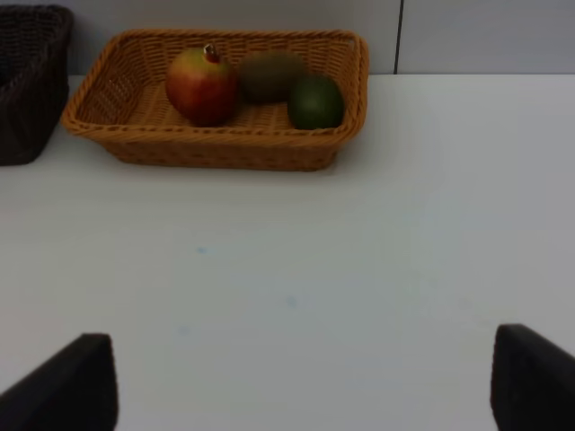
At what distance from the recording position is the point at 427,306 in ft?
1.439

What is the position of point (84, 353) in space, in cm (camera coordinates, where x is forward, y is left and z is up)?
(11.0, 4.1, -2.7)

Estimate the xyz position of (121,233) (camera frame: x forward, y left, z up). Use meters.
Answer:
(0.515, 0.155, -0.014)

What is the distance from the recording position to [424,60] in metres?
0.663

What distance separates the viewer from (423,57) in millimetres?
660

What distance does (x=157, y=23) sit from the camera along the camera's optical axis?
66.0 centimetres

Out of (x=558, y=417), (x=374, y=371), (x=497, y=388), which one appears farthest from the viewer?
(x=374, y=371)

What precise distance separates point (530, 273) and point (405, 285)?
0.343 feet

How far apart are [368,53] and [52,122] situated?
1.191 ft

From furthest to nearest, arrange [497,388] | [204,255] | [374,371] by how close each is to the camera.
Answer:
[204,255]
[374,371]
[497,388]

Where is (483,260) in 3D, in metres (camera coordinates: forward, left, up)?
(0.468, -0.170, -0.036)

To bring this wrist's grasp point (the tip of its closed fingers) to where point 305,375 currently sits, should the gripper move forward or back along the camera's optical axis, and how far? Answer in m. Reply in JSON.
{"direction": "forward", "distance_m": 0.283}

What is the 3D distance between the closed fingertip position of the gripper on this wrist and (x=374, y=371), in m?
0.300

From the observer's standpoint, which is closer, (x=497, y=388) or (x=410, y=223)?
(x=497, y=388)

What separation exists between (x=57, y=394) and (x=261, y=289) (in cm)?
36.2

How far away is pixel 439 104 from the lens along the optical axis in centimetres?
63.1

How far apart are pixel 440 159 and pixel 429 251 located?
5.08 inches

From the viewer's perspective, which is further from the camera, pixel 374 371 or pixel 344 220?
pixel 344 220

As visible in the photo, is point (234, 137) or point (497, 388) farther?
point (234, 137)

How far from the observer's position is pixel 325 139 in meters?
0.499

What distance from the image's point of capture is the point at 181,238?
50.7 centimetres

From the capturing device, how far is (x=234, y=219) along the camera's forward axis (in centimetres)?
52.0

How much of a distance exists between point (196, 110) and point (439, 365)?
1.130 ft

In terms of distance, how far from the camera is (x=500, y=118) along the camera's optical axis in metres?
0.605

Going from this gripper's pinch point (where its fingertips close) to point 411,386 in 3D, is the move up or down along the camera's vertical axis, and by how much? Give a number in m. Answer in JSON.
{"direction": "down", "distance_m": 0.090}

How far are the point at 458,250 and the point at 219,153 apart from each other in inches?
9.67

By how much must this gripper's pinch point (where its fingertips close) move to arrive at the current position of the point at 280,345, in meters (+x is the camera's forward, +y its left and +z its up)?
(0.302, 0.008, -0.067)
